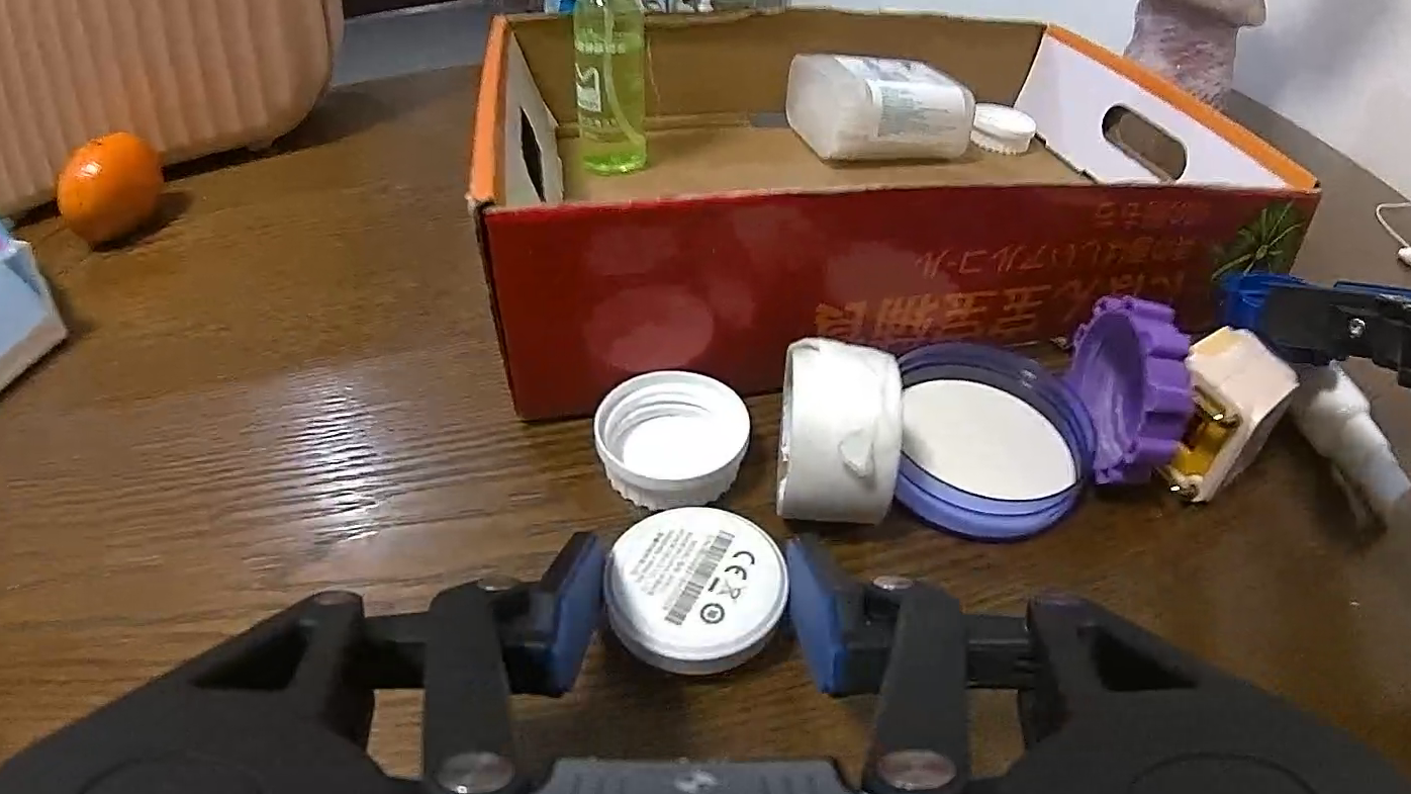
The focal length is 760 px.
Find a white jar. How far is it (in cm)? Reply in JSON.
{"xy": [839, 428], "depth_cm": 16.3}
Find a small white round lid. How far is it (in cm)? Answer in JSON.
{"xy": [696, 590], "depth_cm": 14.8}
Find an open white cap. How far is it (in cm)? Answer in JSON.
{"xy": [672, 434], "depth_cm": 19.7}
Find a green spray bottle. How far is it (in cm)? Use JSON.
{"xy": [608, 64], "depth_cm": 31.6}
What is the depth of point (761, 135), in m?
0.388
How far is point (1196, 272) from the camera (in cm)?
23.8
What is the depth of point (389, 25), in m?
3.735
